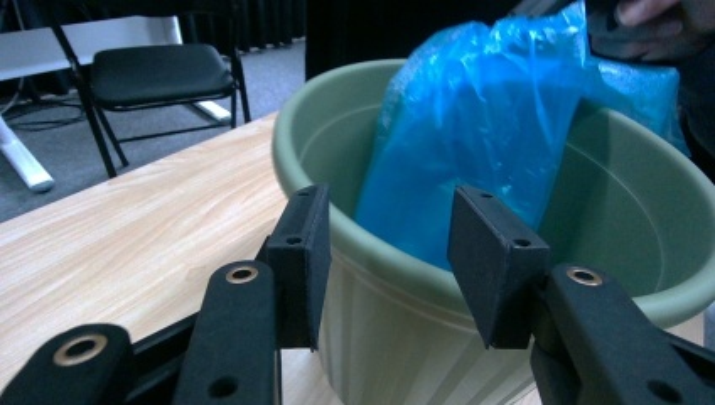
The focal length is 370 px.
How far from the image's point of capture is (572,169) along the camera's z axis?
249 mm

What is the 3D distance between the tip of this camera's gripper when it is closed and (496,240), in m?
0.041

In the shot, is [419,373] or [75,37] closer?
[419,373]

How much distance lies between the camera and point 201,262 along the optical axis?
35.6 cm

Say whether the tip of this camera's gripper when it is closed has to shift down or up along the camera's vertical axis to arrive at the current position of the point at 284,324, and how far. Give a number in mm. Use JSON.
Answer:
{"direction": "down", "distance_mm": 19}

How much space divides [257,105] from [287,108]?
1801 millimetres

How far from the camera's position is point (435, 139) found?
19.4 centimetres

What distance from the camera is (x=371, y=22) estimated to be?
1.414 meters

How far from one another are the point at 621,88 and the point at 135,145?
1.676 meters

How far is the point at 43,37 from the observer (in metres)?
1.372

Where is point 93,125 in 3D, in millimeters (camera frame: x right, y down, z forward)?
(-721, -211, 992)

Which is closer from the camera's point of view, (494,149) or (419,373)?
(419,373)

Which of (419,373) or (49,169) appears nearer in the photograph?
(419,373)

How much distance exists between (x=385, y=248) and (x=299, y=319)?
0.045 meters

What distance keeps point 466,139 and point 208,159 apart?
38.8 centimetres

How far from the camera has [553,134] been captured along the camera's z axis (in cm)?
19.2

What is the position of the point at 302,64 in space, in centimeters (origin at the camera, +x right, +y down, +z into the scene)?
(-35.1, -88.1, 233.6)

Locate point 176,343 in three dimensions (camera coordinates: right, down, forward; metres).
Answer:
(-0.033, 0.026, 0.067)

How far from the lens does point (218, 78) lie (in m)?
1.084

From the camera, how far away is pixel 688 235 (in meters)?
0.163

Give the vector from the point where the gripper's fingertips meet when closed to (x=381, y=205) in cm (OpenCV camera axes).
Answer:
(0.4, -0.6, 9.5)

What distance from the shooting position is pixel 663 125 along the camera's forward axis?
0.831 feet

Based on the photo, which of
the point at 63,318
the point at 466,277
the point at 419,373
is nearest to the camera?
the point at 466,277

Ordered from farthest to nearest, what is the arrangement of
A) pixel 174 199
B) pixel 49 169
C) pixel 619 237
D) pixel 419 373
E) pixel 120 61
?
pixel 49 169 → pixel 120 61 → pixel 174 199 → pixel 619 237 → pixel 419 373

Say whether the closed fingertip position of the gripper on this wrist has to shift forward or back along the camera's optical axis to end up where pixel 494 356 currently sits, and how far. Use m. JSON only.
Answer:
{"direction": "forward", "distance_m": 0.024}

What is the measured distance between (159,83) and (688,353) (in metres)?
1.194

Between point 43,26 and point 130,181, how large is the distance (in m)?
1.596
